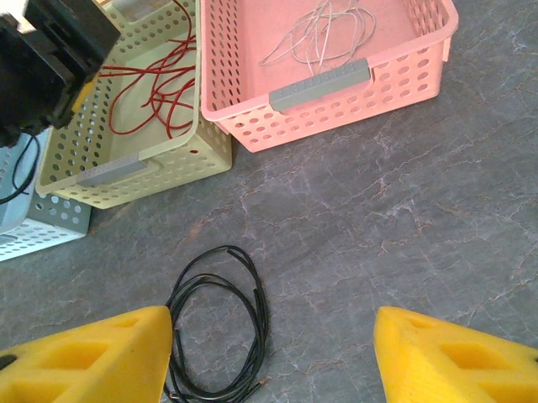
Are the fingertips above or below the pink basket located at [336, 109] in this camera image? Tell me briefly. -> In the camera image, the fingertips are below the pink basket located at [336, 109].
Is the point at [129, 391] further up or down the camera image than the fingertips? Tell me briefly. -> In the camera image, the point at [129, 391] appears further down.
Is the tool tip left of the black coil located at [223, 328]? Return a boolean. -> False
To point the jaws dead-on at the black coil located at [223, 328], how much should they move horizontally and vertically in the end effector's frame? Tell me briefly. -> Go 4.5 cm left and 16.4 cm down.
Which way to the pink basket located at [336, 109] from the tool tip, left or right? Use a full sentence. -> To center on the pink basket located at [336, 109], the arm must translate right.
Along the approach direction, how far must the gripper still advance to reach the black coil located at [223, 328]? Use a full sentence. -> Along the gripper's pointing direction, the black coil located at [223, 328] lies ahead of the fingertips by 14.7 cm.
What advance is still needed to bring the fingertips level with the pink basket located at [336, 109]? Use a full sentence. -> The along-axis distance from the fingertips to the pink basket located at [336, 109] works out to 23.2 cm.
